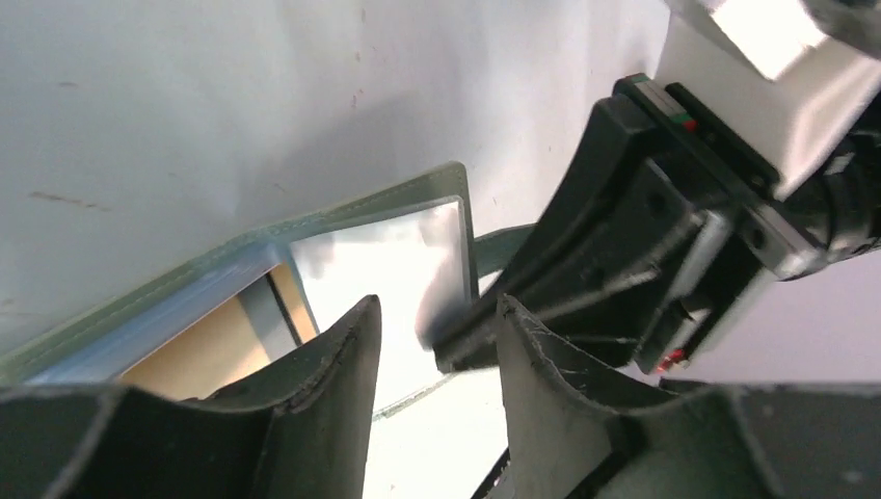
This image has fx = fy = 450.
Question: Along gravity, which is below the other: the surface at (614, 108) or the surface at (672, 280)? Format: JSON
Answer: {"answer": "surface at (614, 108)"}

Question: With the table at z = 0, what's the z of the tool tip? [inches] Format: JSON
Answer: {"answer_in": 2.0}

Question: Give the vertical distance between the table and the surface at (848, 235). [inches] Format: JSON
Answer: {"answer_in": 6.1}

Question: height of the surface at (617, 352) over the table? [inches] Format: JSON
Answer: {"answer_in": 3.8}

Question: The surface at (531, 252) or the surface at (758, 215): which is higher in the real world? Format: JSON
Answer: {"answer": "surface at (758, 215)"}

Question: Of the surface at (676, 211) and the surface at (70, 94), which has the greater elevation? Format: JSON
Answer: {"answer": "surface at (676, 211)"}

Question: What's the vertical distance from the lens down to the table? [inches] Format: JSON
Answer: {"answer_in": 5.3}

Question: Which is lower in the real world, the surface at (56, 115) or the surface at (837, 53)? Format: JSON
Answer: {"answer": "surface at (56, 115)"}

